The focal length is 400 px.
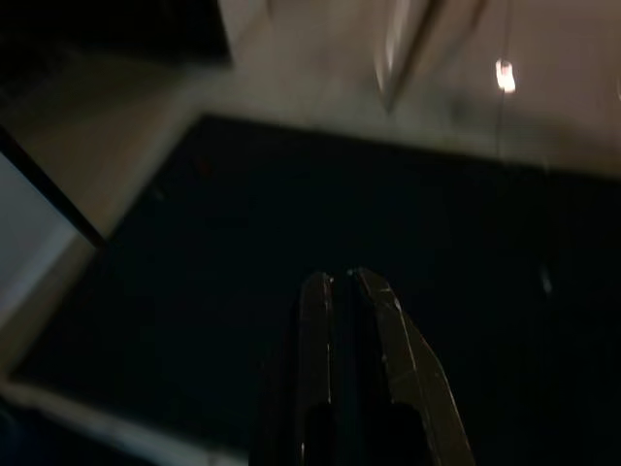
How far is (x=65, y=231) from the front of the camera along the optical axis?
2.837 ft

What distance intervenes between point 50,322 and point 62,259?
0.440 ft

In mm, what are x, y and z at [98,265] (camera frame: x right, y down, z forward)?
(-491, 76, 895)

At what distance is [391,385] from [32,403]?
901mm

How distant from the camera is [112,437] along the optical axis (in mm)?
689

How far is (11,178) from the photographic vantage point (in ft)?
2.456

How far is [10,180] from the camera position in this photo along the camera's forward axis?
0.749 m

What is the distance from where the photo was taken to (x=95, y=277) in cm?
87.9

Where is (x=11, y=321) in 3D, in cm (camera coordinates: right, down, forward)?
(-60.0, 17.8, 77.8)

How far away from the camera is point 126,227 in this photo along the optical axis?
95.2cm

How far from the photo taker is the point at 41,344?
80.0 centimetres

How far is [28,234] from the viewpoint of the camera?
797mm

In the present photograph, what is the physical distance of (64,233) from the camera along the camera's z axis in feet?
2.829

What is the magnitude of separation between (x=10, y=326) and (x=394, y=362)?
949 millimetres

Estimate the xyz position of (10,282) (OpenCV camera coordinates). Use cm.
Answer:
(-60.5, 9.9, 78.1)
